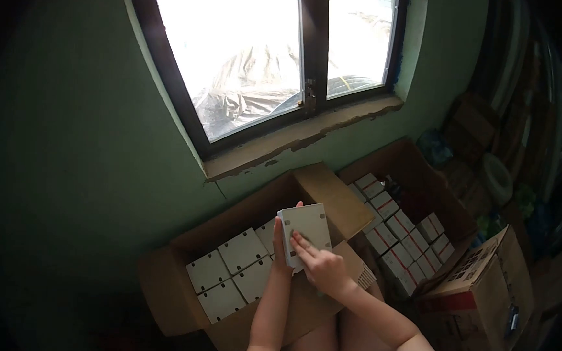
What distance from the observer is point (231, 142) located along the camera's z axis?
1.964ft

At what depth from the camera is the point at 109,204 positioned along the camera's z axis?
1.229 ft

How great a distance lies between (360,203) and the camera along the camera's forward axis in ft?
1.931

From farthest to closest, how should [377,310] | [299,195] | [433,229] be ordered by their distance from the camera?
[433,229] → [299,195] → [377,310]

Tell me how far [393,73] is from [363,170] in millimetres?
490

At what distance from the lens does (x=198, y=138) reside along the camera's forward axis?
517mm

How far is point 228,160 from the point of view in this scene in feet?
1.803

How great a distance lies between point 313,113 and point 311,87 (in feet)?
0.324

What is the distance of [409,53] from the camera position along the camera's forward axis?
1.761 feet

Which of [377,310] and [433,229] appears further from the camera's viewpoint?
[433,229]

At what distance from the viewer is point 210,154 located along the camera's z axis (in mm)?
566

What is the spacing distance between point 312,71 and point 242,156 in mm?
321

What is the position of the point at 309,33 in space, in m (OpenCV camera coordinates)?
(0.074, -0.376, 0.424)

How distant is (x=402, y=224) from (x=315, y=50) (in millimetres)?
799

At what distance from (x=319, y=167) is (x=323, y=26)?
1.466ft

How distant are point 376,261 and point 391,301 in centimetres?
20.4

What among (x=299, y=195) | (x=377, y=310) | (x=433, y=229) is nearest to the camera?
(x=377, y=310)

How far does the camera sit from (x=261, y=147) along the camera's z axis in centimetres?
57.1

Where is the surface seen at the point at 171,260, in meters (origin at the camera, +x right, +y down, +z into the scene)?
(-0.330, 0.252, 0.496)

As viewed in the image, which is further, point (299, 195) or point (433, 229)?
point (433, 229)

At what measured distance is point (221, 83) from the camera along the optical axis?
1846 mm

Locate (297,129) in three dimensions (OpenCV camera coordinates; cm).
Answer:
(5.2, -14.6, 61.9)
